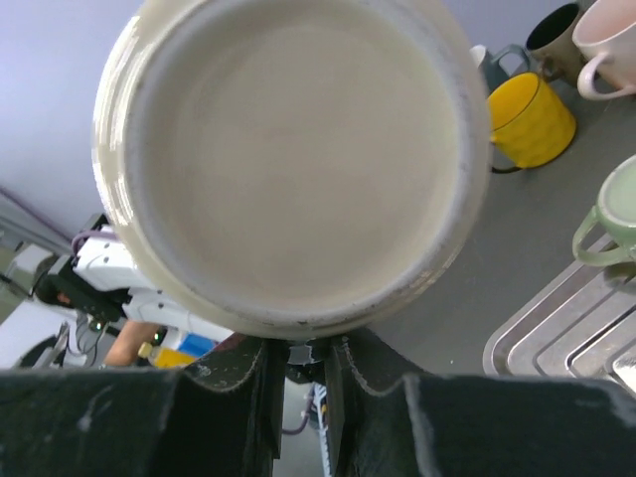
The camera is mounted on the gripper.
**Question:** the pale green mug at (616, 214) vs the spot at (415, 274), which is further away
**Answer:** pale green mug at (616, 214)

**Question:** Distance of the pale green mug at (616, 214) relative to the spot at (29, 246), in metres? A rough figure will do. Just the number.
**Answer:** 0.90

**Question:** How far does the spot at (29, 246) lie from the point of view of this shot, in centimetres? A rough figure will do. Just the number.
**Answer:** 74

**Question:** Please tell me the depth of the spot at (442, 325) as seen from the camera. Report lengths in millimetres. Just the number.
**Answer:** 487

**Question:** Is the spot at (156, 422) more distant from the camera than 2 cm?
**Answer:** Yes

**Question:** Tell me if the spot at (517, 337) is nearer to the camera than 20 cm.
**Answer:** No

